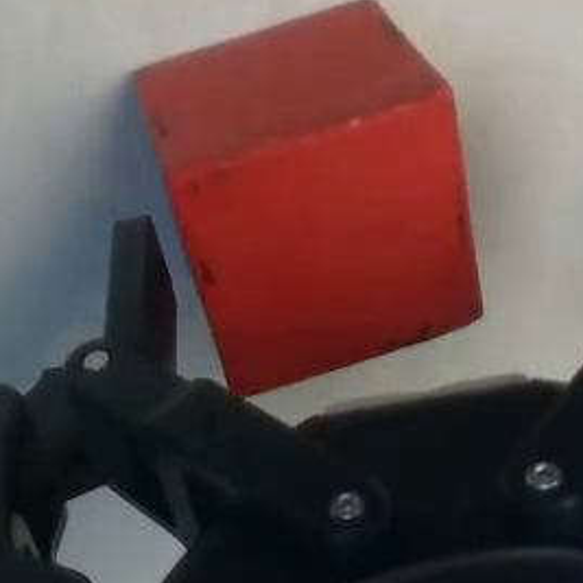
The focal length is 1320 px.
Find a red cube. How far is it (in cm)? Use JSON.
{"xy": [304, 136], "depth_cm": 21.9}
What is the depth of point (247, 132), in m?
0.225
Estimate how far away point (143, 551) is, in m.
0.324
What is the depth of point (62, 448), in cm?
18.3
